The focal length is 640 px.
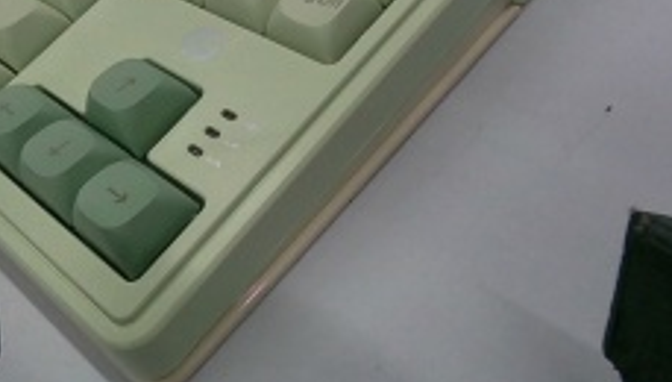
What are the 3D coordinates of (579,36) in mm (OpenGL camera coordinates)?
(56, 36, -160)

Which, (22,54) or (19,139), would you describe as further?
(22,54)

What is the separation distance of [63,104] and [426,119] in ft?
0.268

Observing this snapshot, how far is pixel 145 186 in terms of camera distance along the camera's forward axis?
11.0 centimetres

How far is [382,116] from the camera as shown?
134mm

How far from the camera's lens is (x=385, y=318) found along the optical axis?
125 millimetres

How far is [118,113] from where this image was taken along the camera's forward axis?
0.120 metres

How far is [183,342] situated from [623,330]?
0.069m

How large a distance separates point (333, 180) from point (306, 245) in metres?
0.014

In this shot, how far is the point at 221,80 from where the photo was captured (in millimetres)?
129

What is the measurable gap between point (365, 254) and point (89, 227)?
2.18 inches

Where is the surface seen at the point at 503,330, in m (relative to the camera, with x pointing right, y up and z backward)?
(0.030, -0.025, -0.122)

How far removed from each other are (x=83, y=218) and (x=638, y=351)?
0.284 ft

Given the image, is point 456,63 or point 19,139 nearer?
point 19,139

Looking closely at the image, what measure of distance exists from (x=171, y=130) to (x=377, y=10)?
0.158 feet

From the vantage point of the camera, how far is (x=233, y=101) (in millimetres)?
126

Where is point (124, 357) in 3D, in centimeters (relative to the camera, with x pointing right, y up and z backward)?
(-3.7, -2.9, -10.7)

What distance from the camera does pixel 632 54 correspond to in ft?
0.511

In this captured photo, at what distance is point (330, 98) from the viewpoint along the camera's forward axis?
0.124 meters

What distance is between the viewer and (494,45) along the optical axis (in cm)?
16.1

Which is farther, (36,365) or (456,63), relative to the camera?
(456,63)
